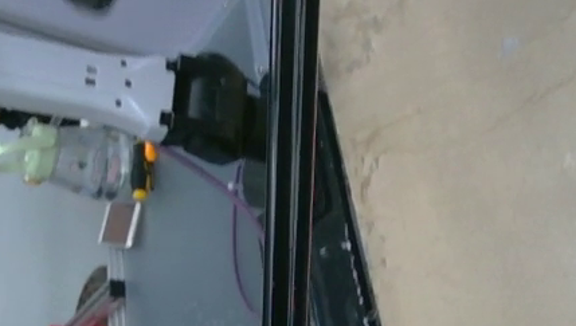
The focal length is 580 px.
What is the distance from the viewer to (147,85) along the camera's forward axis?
0.493m

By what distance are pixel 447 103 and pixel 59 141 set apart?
648 mm

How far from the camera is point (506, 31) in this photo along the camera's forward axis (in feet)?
1.380

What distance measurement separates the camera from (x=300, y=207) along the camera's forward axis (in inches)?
3.51

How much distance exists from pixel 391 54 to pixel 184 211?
396mm

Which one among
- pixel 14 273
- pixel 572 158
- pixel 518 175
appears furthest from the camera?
pixel 14 273

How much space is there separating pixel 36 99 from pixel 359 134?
27.2 cm

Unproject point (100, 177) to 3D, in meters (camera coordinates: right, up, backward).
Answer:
(-0.296, -0.024, -0.919)

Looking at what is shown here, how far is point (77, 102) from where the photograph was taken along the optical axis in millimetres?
470

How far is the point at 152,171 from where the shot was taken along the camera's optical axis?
0.909m

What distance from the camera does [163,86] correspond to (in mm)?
498

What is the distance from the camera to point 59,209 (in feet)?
9.550

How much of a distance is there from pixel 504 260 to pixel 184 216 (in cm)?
50.0

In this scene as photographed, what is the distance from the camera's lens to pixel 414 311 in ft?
1.429

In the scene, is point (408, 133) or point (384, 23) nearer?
point (408, 133)

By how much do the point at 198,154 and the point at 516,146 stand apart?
0.277 m

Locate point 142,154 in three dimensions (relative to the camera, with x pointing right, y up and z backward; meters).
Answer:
(-0.221, 0.011, -0.894)

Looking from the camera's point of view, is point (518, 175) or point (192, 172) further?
point (192, 172)

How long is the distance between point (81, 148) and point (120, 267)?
0.686 feet

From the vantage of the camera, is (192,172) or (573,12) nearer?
(573,12)

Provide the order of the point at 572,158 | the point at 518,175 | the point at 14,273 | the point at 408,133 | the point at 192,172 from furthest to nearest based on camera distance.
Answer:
the point at 14,273 → the point at 192,172 → the point at 408,133 → the point at 518,175 → the point at 572,158

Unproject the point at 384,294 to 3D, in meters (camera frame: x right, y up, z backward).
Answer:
(0.078, -0.107, -0.464)

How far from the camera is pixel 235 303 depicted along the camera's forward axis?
2.100 ft
